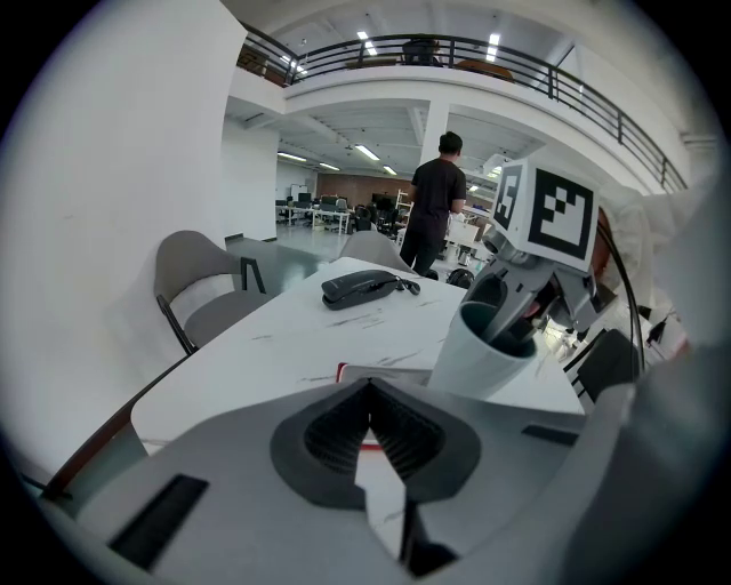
- Say which is more distant from the camera: point (244, 211) or point (234, 358).
- point (244, 211)
- the depth at point (294, 185)? Roughly is fine.
- 466 cm
- With point (378, 304) as zero, what's the depth of point (290, 257)? Roughly is fine.
- 246 cm
- How far back from the lens is point (255, 274)? Roughly is fine.
- 83 cm
- how far between point (294, 185) and point (235, 227)
Roughly is fine.
- 258 cm
- How much distance separates the camera from point (235, 227)? Roughly is fine.
- 307 cm
